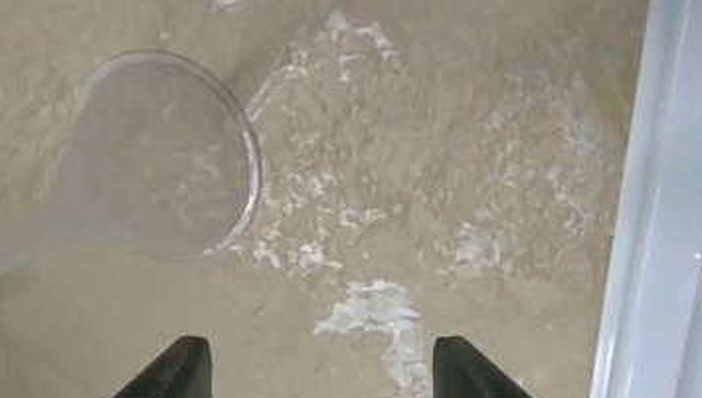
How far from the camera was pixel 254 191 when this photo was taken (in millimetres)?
248

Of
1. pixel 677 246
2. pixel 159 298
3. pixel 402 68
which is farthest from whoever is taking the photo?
pixel 159 298

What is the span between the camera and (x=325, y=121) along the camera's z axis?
234 mm

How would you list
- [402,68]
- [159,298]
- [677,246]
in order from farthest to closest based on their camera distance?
[159,298]
[402,68]
[677,246]

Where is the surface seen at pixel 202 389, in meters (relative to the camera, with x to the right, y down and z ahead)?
(-0.023, 0.029, 0.130)

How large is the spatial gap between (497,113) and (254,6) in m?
0.070

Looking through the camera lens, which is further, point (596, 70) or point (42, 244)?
point (42, 244)

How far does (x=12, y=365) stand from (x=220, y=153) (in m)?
0.128

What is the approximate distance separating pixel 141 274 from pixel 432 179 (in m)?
0.103

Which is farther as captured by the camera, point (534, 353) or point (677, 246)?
point (534, 353)

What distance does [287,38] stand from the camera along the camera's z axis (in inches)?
9.03

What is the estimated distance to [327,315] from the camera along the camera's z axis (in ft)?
0.836

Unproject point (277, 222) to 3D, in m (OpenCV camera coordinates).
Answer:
(-0.021, 0.007, 0.250)

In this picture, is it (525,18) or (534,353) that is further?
(534,353)

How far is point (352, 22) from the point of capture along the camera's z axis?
0.222 meters

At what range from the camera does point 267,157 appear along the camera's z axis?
0.799 ft

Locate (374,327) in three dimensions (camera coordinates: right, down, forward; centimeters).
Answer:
(0.7, 3.8, 25.0)

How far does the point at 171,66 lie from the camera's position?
0.244 meters

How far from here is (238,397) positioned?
10.88 inches

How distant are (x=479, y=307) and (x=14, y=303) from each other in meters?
0.164

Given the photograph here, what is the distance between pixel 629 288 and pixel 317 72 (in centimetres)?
9.6

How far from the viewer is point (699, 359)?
20.7cm

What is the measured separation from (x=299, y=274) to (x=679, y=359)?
10.6cm
